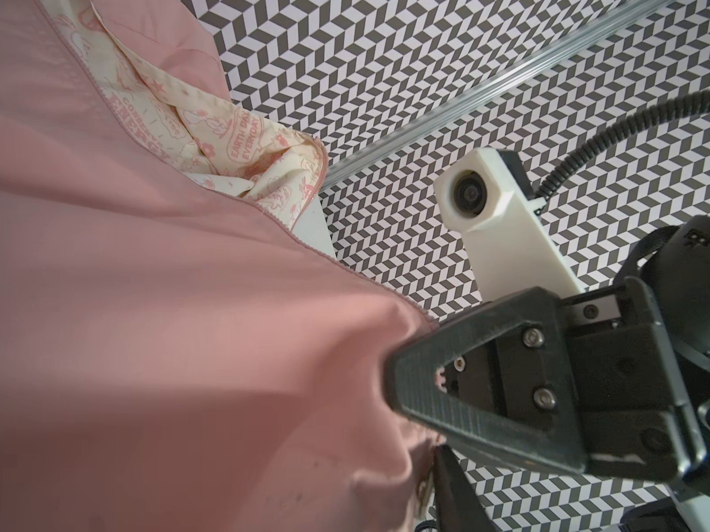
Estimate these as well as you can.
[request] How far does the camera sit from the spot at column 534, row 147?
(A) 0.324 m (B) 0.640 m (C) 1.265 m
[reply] (B)
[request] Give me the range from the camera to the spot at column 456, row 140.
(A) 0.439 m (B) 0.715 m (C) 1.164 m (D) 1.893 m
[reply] (B)
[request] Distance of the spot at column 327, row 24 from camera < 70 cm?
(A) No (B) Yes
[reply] (B)
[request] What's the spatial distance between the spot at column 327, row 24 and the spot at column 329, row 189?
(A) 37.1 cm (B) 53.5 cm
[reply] (A)
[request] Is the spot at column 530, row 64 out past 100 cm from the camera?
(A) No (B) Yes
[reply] (A)
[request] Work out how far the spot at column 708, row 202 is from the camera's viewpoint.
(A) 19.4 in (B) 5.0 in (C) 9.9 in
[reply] (A)
